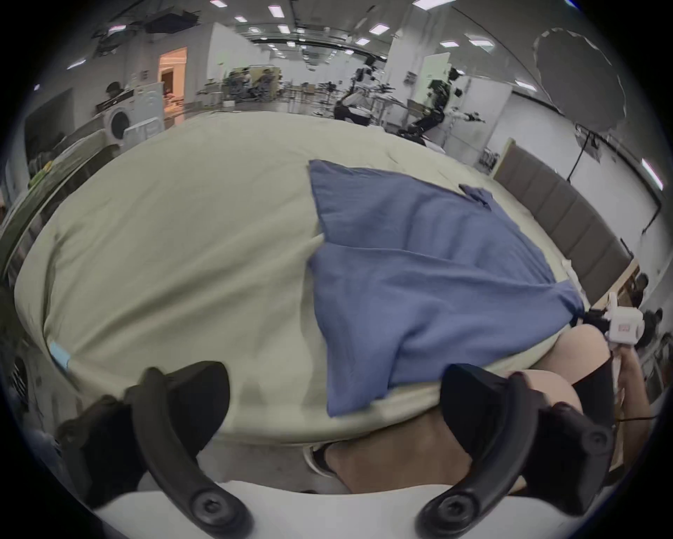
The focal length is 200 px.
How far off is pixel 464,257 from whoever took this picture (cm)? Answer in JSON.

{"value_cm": 23.6}

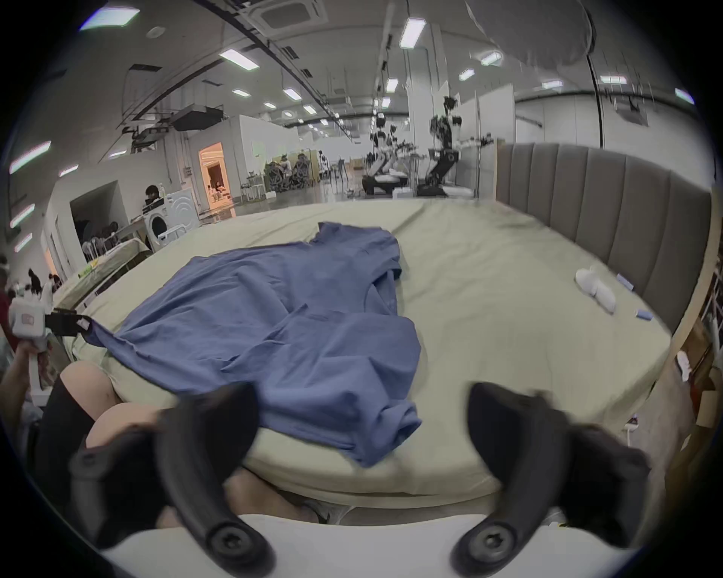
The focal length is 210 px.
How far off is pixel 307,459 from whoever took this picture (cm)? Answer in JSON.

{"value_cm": 14.1}

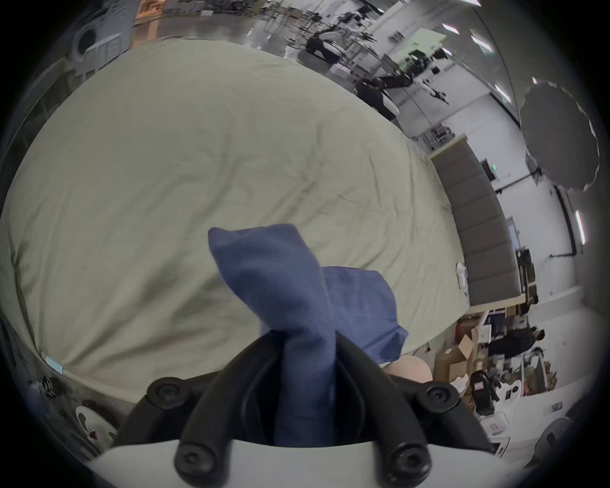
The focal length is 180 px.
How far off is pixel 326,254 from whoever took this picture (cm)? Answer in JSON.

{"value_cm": 32.2}

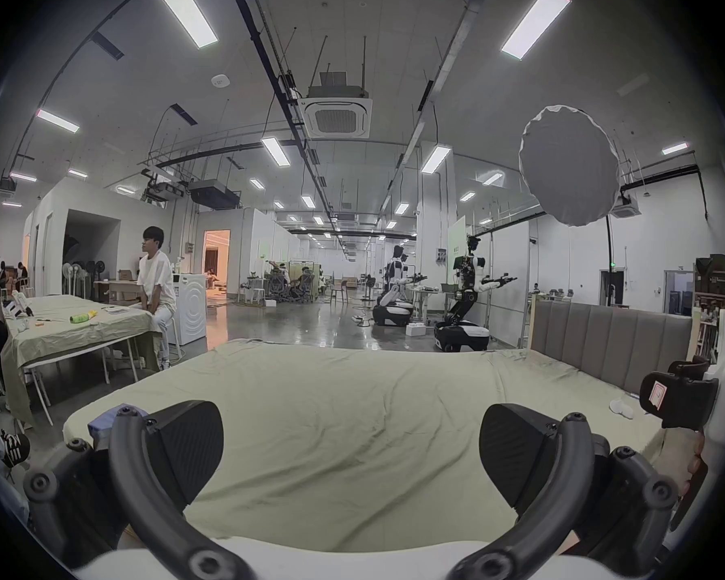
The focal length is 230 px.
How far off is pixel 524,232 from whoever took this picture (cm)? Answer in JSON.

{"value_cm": 256.3}

